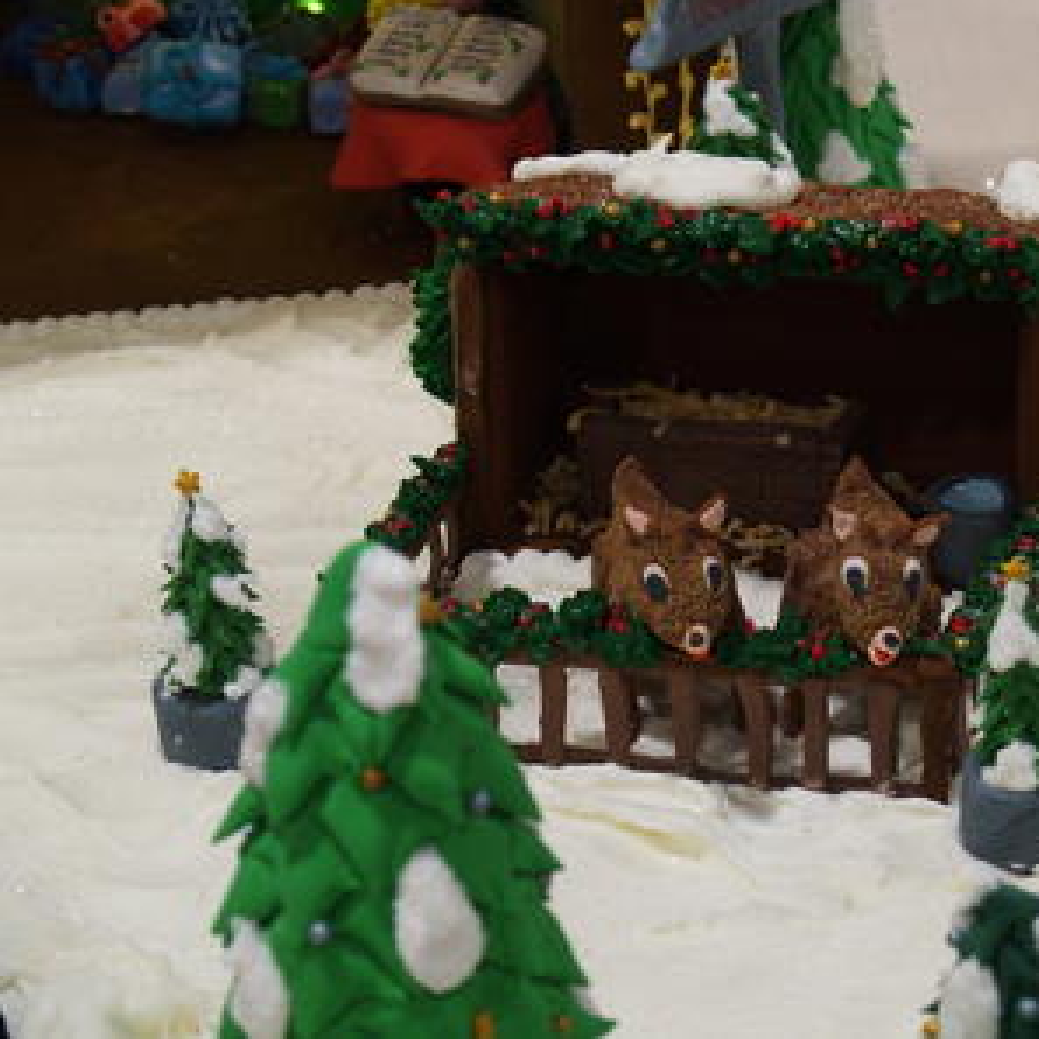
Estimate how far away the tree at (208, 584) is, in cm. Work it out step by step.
Endpoints: (198, 472), (198, 697)
Actual size ≈ 5.4 cm
Size in the image = 697 − 472 = 225 px
Focal length ≈ 5080 px
Depth = focal length × actual size ÷ size in the image = 5080 × 5.4 ÷ 225 = 121.9 cm
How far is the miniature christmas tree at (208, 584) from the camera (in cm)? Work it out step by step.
Endpoints: (198, 472), (198, 697)
Actual size ≈ 5.4 cm
Size in the image = 697 − 472 = 225 px
Depth = focal length × actual size ÷ size in the image = 5080 × 5.4 ÷ 225 = 121.9 cm
